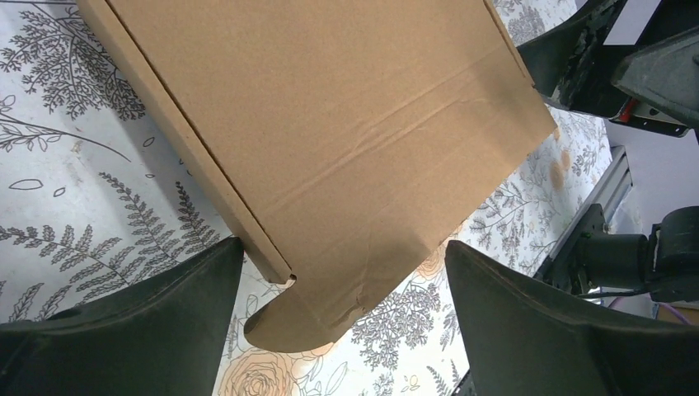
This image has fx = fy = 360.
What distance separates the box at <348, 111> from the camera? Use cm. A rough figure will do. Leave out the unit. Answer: 15
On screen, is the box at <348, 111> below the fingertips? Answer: no
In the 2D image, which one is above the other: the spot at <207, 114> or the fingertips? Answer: the spot at <207, 114>
